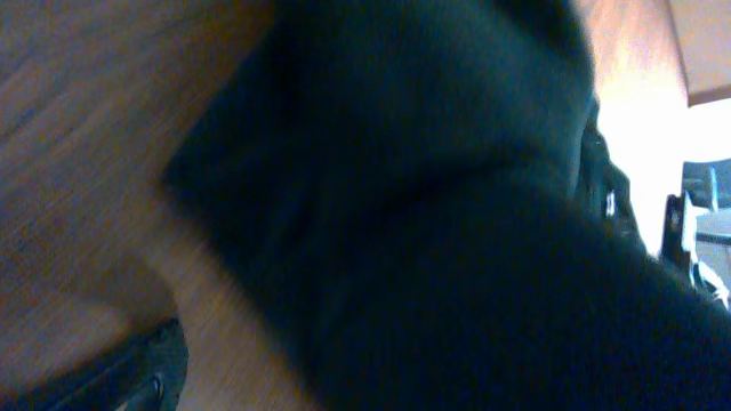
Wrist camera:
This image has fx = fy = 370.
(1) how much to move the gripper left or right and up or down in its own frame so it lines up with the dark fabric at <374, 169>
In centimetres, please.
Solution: 0.3cm to the right / 3.4cm up.
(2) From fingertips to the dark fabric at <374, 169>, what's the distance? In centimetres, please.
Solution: Around 4.6cm.
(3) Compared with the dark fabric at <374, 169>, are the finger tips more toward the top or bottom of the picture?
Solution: Bottom.
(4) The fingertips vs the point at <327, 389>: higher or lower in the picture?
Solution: Higher.
